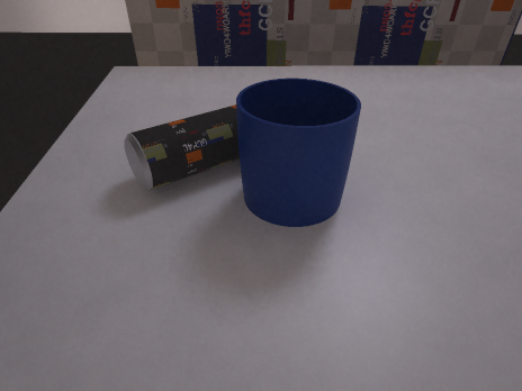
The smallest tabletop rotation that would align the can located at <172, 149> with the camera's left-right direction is 35°.
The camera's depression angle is 36°.
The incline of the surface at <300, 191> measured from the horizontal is 88°.
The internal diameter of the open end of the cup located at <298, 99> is 0.090 m.
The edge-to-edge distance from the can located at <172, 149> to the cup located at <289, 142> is 0.019 m.
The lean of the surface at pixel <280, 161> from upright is 1°.
